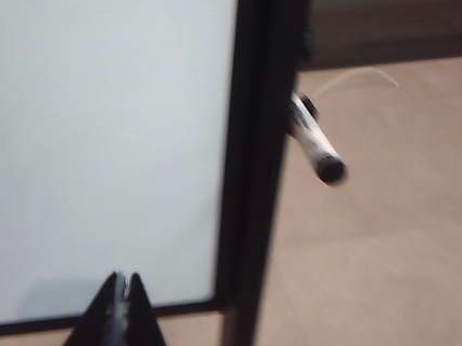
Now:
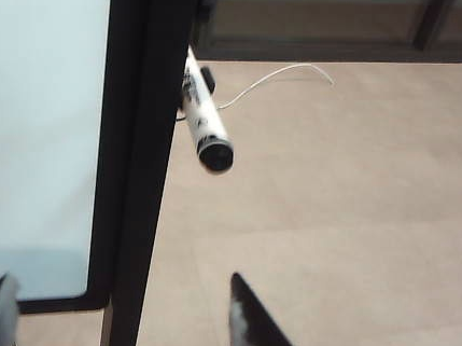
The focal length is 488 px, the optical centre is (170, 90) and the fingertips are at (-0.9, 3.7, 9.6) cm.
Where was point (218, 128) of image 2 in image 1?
[330, 148]
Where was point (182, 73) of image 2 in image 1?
[286, 102]
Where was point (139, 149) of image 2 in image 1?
[257, 171]
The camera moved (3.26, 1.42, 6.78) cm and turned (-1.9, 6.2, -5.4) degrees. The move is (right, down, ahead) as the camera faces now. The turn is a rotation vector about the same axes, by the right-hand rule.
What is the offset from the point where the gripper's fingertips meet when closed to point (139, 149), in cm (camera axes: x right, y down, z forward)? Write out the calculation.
Same point in image 1: (257, 171)
Lens distortion: small
Without the rotation = (257, 171) rotated by (1.9, -6.2, 5.4) degrees = (196, 159)
Shift in x = 196 - 139 = 57 px
Pixels from centre = 196 - 170 = 26 px
Depth = (focal length * move right - pixels from centre * move ahead) / shift = (488 * 3.26 - 26 * 6.78) / 57 = (1590.88 - 176.28) / 57 = 1414.6 / 57 = 24.8 cm
Right of the camera = (x - centre x) * depth / focal length = (139 - 170) * 24.8 / 488 = -1.6 cm
Down from the camera = (y - centre y) * depth / focal length = (149 - 90) * 24.8 / 488 = 3.0 cm
Offset = (right, down, depth) - fingertips = (-1.6, 3.0, 24.8) - (-0.9, 3.7, 9.6) = (-0.7, -0.7, 15.2) cm
Between the fingers? no
